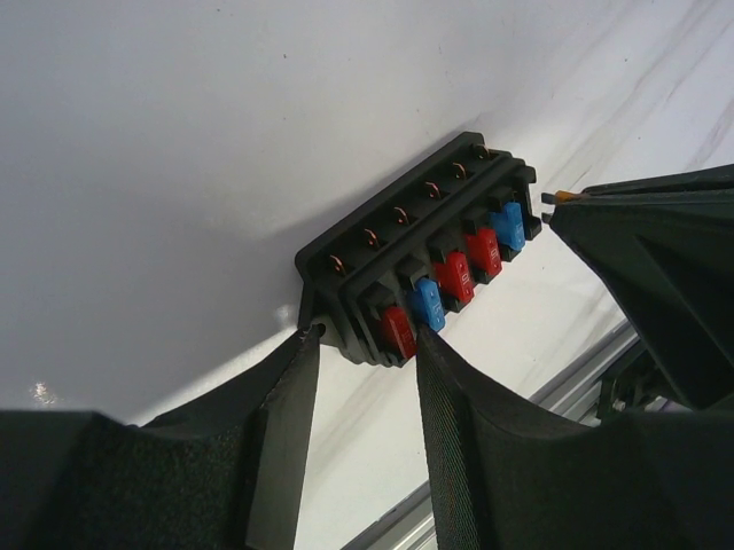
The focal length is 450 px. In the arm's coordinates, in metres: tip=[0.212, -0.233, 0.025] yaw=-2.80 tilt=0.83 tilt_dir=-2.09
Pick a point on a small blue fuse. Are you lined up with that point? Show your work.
Small blue fuse: pixel (424, 298)
Where the gripper would land if lowered vertically: (348, 330)
Gap right in the image ≈ 0.015 m
Gap up in the image ≈ 0.015 m
Image right, in the arm's axes = (cos(yaw), sin(yaw)) = (cos(-2.80), sin(-2.80)) = (-0.942, -0.335)
Image up, in the arm's axes = (-sin(yaw), cos(yaw)) = (0.335, -0.942)
Move = gap right × image right + gap up × image up = 0.015 × (-0.942, -0.335) + 0.015 × (0.335, -0.942) = (-0.009, -0.019) m
New position = tip + move = (0.212, -0.233) + (-0.009, -0.019) = (0.203, -0.252) m
Length of the move = √((-0.009)² + (-0.019)²) = 0.021 m
Lined up (within 0.02 m)? 0.021 ≥ 0.02, so no
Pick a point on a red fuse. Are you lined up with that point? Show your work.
Red fuse: pixel (452, 274)
Where the gripper would land if lowered vertically: (348, 330)
Gap right in the image ≈ 0.029 m
Gap up in the image ≈ 0.018 m
Image right, in the arm's axes = (cos(yaw), sin(yaw)) = (cos(-2.80), sin(-2.80)) = (-0.942, -0.335)
Image up, in the arm's axes = (-sin(yaw), cos(yaw)) = (0.335, -0.942)
Move = gap right × image right + gap up × image up = 0.029 × (-0.942, -0.335) + 0.018 × (0.335, -0.942) = (-0.021, -0.027) m
New position = tip + move = (0.212, -0.233) + (-0.021, -0.027) = (0.191, -0.260) m
Length of the move = √((-0.021)² + (-0.027)²) = 0.034 m
Lined up (within 0.02 m)? 0.034 ≥ 0.02, so no
